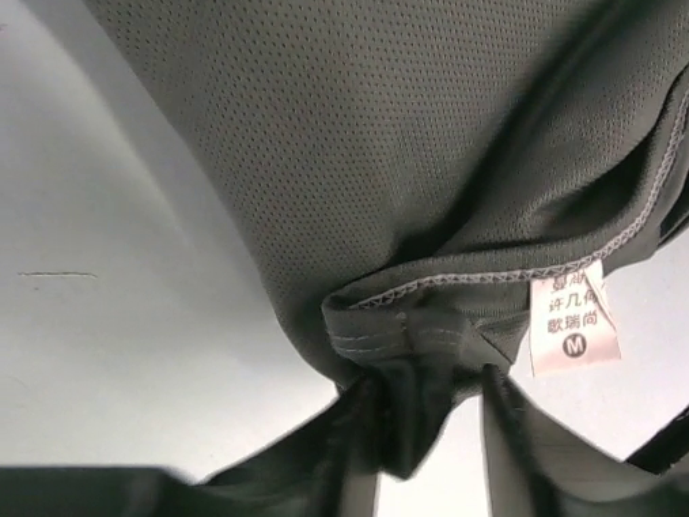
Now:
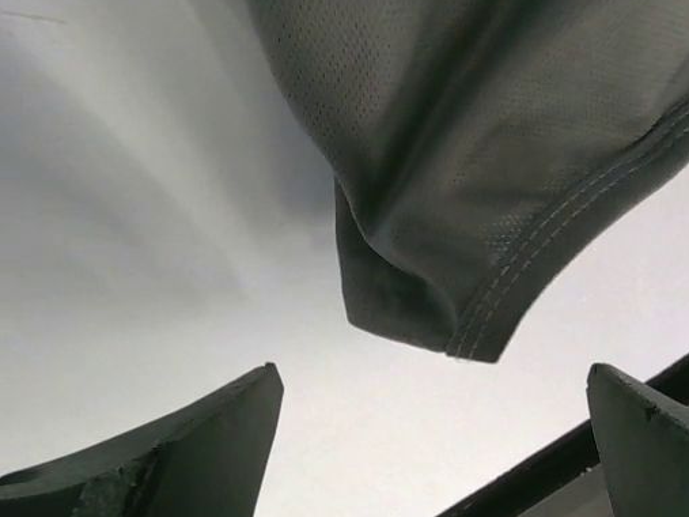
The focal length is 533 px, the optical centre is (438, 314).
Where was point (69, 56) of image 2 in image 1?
[94, 299]
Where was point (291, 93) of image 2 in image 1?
[298, 329]
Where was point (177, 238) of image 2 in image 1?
[179, 430]
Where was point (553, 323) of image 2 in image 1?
hidden
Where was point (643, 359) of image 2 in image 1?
hidden
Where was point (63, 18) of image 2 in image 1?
[91, 271]
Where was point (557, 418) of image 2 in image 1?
out of view
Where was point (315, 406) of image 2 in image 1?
out of view
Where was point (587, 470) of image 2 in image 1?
out of view
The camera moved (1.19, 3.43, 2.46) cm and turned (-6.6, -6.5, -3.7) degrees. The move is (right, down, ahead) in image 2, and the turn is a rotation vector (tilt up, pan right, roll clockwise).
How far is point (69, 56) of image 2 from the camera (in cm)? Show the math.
In image 1: (94, 299)
Lens distortion: small
Corrected for the turn = (94, 299) rotated by (6.6, 6.5, 3.7) degrees = (174, 221)
Parallax in y = 221 − 56 = 165 px
Pixels from centre = 221 − 314 = -93 px
Depth = (focal length × move down − pixels from centre × move ahead) ÷ parallax = (533 × 3.43 − (-93) × 2.46) ÷ 165 = (1828.19 − (-228.78)) ÷ 165 = 2056.97 ÷ 165 = 12.5 cm
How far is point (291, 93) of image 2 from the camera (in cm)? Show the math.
In image 1: (298, 329)
Lens distortion: small
Corrected for the turn = (298, 329) rotated by (6.6, 6.5, 3.7) degrees = (362, 261)
Parallax in y = 261 − 93 = 168 px
Pixels from centre = 261 − 314 = -53 px
Depth = (focal length × move down − pixels from centre × move ahead) ÷ parallax = (533 × 3.43 − (-53) × 2.46) ÷ 168 = (1828.19 − (-130.38)) ÷ 168 = 1958.57 ÷ 168 = 11.7 cm
